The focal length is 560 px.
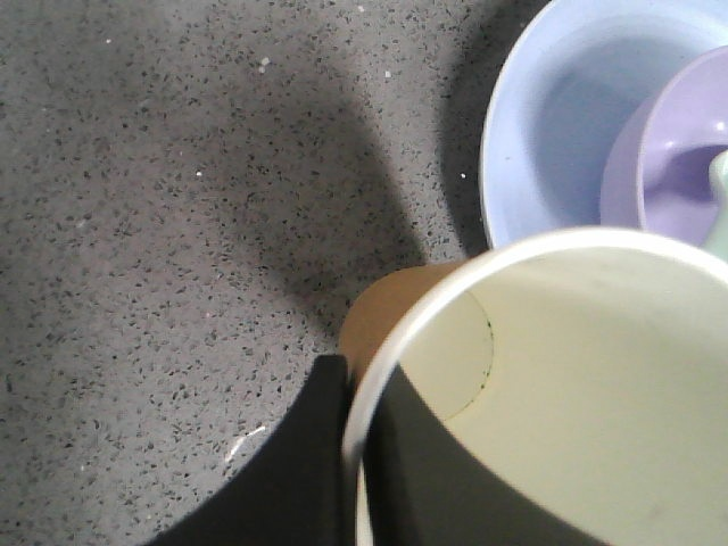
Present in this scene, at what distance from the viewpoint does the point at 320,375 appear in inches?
4.04

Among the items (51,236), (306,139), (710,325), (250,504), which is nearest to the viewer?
(250,504)

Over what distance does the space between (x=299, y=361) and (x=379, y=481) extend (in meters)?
0.163

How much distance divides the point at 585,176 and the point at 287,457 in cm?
23.7

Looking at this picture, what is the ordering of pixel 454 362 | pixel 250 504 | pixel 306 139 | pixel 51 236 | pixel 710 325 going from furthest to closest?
1. pixel 306 139
2. pixel 51 236
3. pixel 454 362
4. pixel 710 325
5. pixel 250 504

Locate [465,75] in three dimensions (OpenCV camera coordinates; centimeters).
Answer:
(5.5, -8.4, 27.3)

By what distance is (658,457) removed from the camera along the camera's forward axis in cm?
12.6

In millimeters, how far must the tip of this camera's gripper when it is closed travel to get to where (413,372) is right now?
83

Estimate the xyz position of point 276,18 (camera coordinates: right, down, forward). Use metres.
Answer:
(-0.034, -0.105, 0.257)

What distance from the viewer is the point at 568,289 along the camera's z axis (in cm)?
13.8

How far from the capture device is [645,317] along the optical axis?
12.2 cm

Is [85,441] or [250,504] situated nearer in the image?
[250,504]

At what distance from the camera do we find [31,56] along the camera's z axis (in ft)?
0.764

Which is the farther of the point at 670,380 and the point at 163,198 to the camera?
the point at 163,198

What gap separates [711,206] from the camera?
28.0 cm

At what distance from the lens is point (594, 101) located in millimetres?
278

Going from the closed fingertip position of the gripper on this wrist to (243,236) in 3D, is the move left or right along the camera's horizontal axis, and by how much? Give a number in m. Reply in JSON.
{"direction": "left", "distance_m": 0.047}

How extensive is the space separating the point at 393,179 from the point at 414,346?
88mm

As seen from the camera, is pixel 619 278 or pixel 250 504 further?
pixel 619 278

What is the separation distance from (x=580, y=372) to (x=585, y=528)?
3.8cm

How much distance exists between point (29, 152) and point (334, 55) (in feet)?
0.449

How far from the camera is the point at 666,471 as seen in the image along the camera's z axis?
123 mm

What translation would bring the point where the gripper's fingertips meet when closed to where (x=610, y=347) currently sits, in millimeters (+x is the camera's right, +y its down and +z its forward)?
(63, -6, 18)

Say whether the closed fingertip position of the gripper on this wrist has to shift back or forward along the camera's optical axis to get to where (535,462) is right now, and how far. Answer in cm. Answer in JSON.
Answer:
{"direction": "forward", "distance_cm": 3.3}

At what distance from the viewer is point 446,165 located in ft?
0.870

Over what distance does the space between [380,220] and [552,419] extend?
12.3 centimetres

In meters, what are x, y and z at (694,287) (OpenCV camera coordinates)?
(0.061, 0.007, 0.101)
